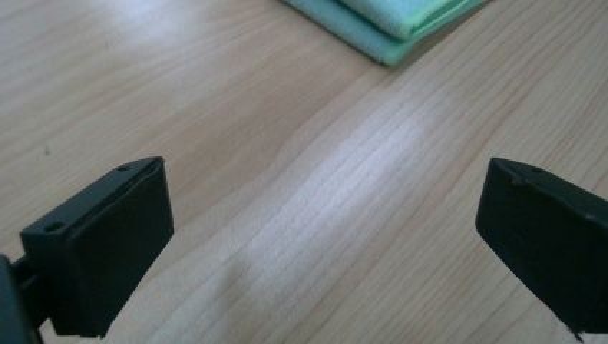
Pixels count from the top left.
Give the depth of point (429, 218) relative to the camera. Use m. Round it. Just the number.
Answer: 0.14
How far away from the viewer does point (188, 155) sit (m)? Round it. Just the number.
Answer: 0.16
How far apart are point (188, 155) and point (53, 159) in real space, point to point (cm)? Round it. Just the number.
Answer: 7
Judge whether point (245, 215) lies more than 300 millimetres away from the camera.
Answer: No.
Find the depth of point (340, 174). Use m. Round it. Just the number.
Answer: 0.15
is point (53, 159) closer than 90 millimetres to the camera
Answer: No.
